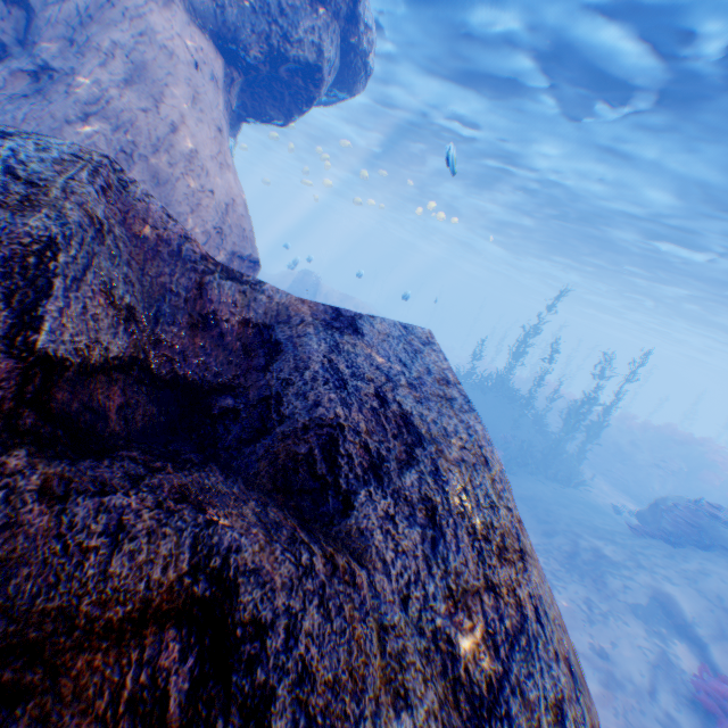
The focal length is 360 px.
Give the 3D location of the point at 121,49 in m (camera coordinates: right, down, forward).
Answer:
(-3.48, -4.50, 5.21)

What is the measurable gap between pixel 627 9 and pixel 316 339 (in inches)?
424

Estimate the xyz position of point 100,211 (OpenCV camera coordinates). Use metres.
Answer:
(-1.48, -0.86, 2.04)

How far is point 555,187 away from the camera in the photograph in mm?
17531

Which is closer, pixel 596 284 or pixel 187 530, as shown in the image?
pixel 187 530

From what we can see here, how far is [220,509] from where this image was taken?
1580 millimetres

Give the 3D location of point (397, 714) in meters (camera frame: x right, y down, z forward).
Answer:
(0.11, 1.20, 1.25)

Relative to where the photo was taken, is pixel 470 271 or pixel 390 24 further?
pixel 470 271

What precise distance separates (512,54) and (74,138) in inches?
450

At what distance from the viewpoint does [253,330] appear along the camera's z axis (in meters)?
2.64

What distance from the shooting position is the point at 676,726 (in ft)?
22.7

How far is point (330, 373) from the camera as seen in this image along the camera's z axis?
2297 millimetres

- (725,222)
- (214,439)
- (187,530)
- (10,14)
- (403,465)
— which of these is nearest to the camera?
(187,530)

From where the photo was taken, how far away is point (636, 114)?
1056 centimetres

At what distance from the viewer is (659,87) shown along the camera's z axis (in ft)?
30.5

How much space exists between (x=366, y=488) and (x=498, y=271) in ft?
183

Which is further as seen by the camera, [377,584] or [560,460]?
[560,460]

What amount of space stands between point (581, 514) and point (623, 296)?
27.3 metres

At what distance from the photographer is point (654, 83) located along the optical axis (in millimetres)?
9250

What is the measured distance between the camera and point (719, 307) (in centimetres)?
2461

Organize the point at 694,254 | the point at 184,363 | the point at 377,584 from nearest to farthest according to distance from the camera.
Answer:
the point at 377,584
the point at 184,363
the point at 694,254

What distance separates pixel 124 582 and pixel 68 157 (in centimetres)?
236

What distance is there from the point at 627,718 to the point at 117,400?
412 inches
